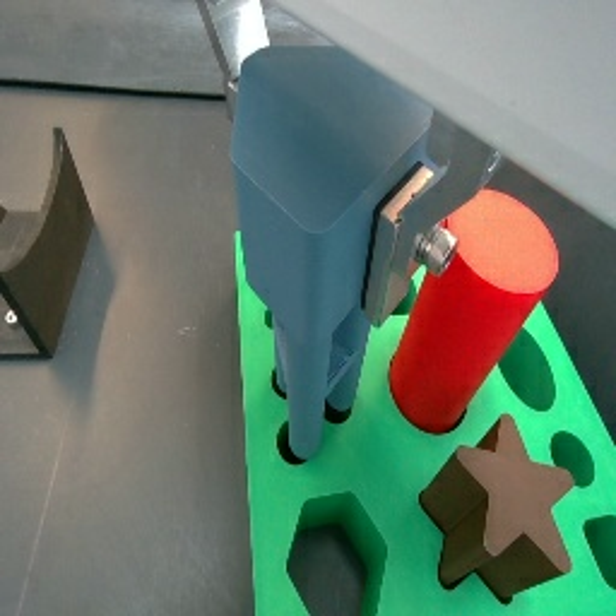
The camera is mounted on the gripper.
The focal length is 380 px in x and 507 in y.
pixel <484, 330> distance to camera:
169 mm
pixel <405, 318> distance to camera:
270 mm
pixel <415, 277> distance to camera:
290 mm
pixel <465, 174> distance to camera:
104 mm
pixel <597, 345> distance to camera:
287 mm
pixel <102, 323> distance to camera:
307 mm
